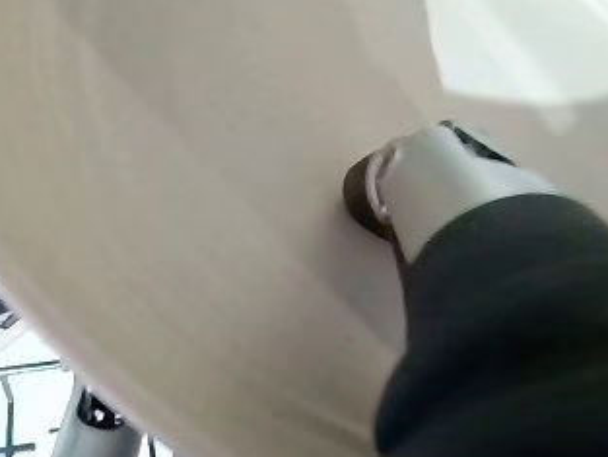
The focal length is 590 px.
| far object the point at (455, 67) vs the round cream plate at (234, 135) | the point at (455, 67) |
